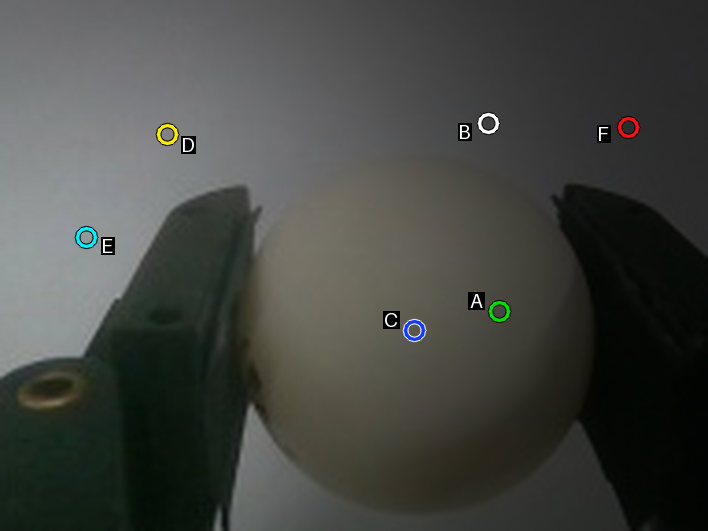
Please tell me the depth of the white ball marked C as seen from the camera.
7 cm.
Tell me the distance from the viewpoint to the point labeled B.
22 cm.
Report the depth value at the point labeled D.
20 cm.
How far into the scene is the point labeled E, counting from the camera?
18 cm.
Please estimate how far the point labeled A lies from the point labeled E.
13 cm.
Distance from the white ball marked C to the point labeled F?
19 cm.
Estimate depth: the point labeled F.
24 cm.
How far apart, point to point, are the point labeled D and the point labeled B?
9 cm.
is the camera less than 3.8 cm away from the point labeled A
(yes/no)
No.
